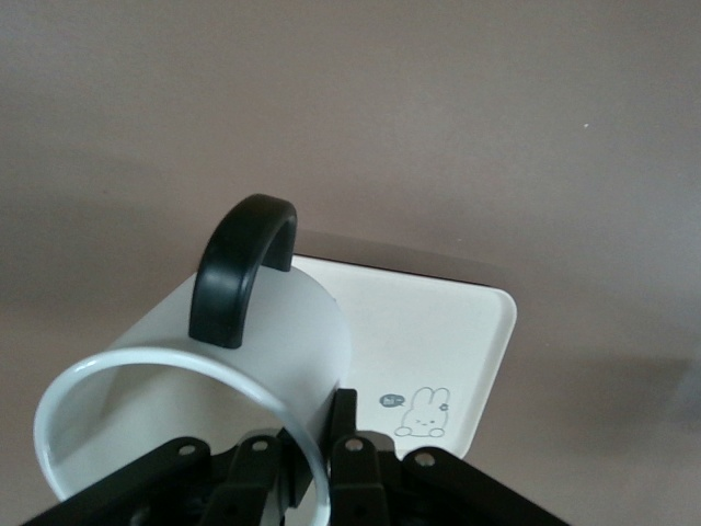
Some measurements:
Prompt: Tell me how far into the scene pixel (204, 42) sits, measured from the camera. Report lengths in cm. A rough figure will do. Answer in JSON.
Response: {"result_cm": 31}

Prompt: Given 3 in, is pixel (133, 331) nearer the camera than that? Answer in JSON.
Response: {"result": false}

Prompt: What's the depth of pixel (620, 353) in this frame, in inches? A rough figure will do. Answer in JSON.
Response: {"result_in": 20}

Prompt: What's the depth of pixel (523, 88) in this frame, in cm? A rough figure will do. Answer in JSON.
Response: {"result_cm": 37}

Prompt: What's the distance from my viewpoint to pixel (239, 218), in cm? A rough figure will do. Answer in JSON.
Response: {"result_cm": 12}

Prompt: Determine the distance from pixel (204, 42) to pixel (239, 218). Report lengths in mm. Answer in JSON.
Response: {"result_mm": 253}

